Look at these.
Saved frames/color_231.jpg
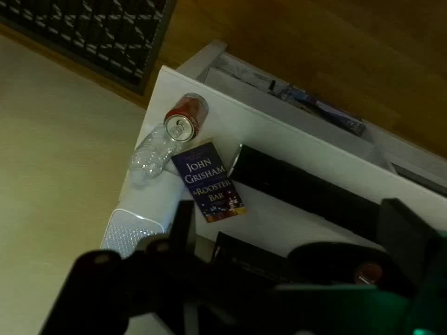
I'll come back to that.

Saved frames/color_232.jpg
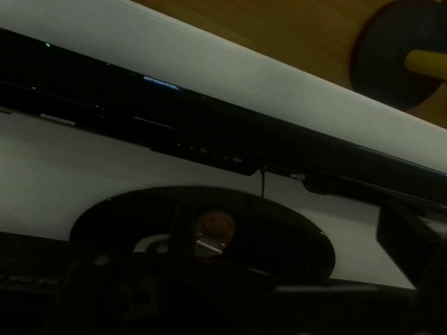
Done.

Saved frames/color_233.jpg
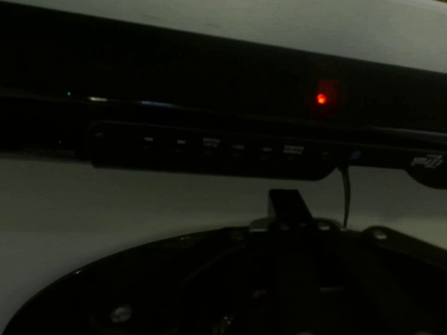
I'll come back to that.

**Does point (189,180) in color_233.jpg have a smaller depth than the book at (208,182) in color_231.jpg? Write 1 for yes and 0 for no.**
1

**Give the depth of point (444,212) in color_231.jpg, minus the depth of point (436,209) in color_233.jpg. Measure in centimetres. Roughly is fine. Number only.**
43

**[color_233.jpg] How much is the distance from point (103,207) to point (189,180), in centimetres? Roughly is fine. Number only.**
6

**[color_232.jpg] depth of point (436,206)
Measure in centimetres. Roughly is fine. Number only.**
44

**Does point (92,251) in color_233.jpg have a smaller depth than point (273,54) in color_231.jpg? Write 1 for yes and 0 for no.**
1

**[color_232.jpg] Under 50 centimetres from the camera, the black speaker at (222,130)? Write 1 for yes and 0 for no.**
1

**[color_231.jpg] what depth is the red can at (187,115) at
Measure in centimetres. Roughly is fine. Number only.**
61

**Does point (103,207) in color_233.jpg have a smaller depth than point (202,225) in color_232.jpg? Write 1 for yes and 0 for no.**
1

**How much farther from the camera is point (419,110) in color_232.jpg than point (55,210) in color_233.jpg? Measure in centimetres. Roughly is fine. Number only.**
100

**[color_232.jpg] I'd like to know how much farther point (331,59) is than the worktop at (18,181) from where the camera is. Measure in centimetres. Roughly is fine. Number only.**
67

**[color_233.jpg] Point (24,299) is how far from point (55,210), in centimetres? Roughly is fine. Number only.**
8

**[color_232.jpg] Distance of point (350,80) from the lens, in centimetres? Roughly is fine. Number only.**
113

